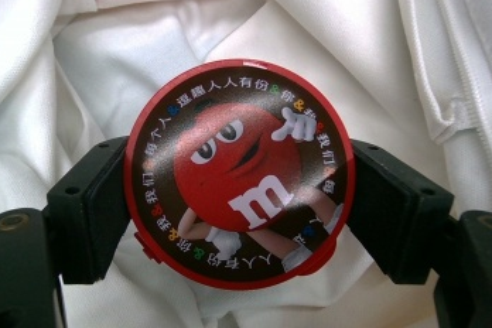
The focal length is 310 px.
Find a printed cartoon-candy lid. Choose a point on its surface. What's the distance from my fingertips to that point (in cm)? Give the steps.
Where the fingertips would meet: pixel (242, 163), depth ≈ 11.2 cm
Printed cartoon-candy lid: pixel (241, 163), depth ≈ 7.4 cm
Ahead = object depth − fingertip depth = 7.4 − 11.2 = -3.8 cm
Right of the fingertips ≈ -0.4 cm
Down from the fingertips ≈ -0.1 cm
Straight-line distance = √(ahead² + right² + down²) = √((-3.8)² + (-0.4)² + (-0.1)²) = 3.8 cm
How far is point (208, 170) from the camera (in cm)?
7.4
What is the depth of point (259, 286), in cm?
7.4
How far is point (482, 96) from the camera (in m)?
0.108
